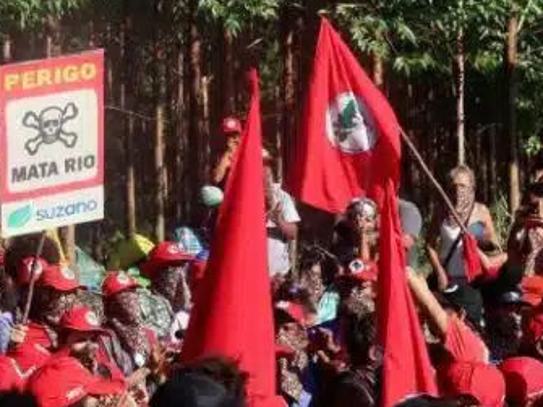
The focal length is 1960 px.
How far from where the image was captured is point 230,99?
2144 cm

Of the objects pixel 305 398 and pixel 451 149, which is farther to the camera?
pixel 451 149

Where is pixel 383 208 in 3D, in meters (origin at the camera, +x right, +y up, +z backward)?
(0.45, -0.02, -8.03)

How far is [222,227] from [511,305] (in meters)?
2.57

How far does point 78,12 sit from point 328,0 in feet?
8.56

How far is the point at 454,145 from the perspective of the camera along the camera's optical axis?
84.7 ft

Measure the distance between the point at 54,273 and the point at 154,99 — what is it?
40.8ft

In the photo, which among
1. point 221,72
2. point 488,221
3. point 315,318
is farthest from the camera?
point 221,72

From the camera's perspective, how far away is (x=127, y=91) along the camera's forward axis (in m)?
22.9

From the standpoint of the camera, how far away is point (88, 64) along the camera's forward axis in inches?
405

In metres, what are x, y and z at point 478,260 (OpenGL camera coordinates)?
(1.22, -0.33, -11.64)

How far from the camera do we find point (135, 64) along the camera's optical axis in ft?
74.7

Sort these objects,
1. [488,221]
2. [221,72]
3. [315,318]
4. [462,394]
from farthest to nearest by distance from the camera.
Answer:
[221,72], [488,221], [315,318], [462,394]

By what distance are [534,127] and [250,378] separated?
17.9 m

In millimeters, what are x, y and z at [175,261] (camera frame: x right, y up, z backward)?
(-483, -295, -9907)

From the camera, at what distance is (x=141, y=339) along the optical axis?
28.8ft

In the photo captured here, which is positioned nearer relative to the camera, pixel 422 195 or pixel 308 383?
pixel 308 383

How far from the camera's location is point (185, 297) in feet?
32.9

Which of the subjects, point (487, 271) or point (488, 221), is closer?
point (487, 271)

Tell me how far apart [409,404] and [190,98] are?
51.3 feet

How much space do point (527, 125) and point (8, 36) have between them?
9.50m

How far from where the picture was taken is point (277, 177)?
22.1m

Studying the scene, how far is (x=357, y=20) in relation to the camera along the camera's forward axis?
1808cm
